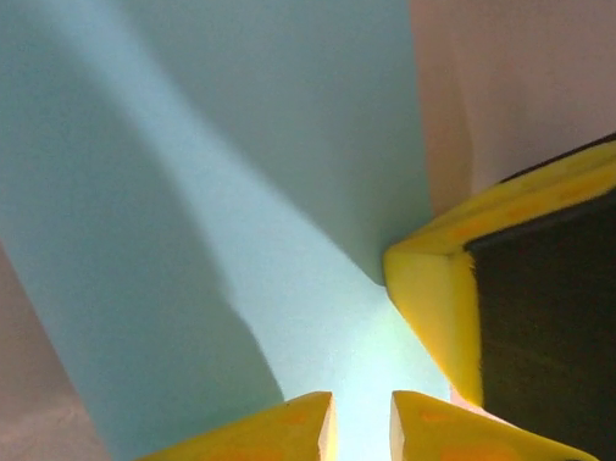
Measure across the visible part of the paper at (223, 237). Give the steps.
True size ≈ 8.4 cm
Endpoints: (0, 237), (397, 237)
Apparent size = 397 - 0 = 397 px
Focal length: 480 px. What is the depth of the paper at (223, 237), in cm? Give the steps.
Depth = focal length · true size / apparent size = 480 · 8.4 / 397 = 10.2 cm
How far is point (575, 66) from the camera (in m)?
0.139
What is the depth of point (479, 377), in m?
0.097
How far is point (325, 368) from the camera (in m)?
0.125
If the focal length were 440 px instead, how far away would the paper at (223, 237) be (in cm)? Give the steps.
Depth = focal length · true size / apparent size = 440 · 8.4 / 397 = 9.3 cm
